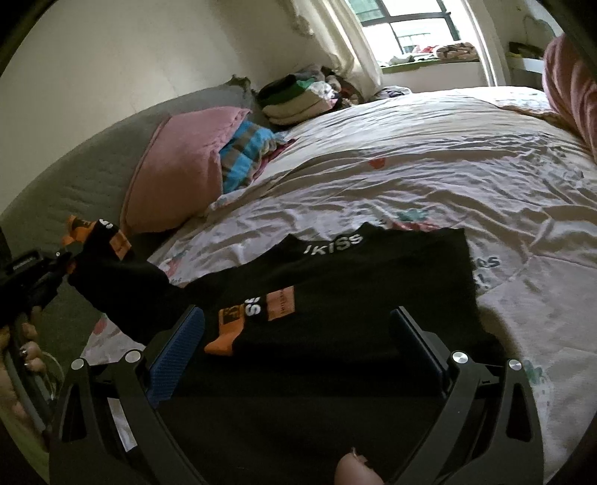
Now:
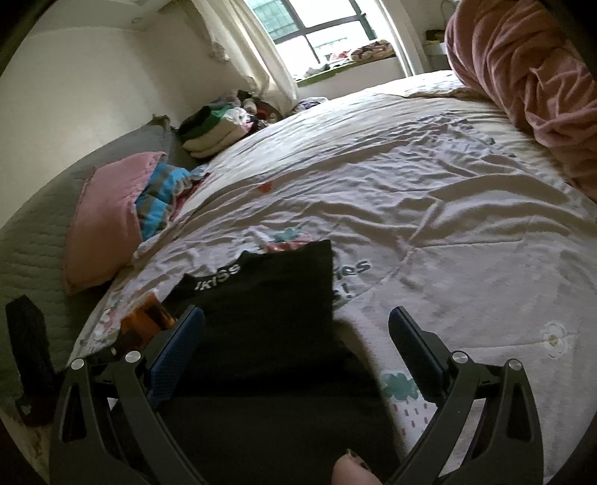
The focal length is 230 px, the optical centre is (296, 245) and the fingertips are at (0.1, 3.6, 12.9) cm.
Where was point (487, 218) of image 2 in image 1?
[583, 244]
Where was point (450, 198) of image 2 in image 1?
[558, 218]
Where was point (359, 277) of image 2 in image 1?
[492, 271]
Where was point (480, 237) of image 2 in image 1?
[578, 258]
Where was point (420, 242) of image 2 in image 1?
[538, 251]
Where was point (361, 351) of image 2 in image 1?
[505, 339]
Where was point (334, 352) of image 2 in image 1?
[482, 337]
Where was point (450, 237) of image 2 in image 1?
[558, 252]
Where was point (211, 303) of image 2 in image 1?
[321, 271]
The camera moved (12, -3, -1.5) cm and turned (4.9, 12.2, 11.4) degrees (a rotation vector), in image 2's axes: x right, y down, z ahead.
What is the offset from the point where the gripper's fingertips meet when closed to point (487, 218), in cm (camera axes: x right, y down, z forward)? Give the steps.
Match in image 1: (583, 244)
Lens distortion: too large to triangulate
Estimated depth ≈ 21.0 cm
Right of the camera ≈ 23.7 cm
Down from the camera ≈ -3.3 cm
Offset = (right, down, depth) − fingertips = (23.7, -3.3, 21.0) − (0.1, 3.6, 12.9) = (23.6, -6.9, 8.1) cm
Between the fingers? no
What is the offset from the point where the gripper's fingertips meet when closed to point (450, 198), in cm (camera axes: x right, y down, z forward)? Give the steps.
Match in image 1: (558, 218)
Lens distortion: too large to triangulate
Estimated depth ≈ 26.0 cm
Right of the camera ≈ 21.3 cm
Down from the camera ≈ -6.4 cm
Offset = (right, down, depth) − fingertips = (21.3, -6.4, 26.0) − (0.1, 3.6, 12.9) = (21.2, -10.0, 13.1) cm
Between the fingers? no
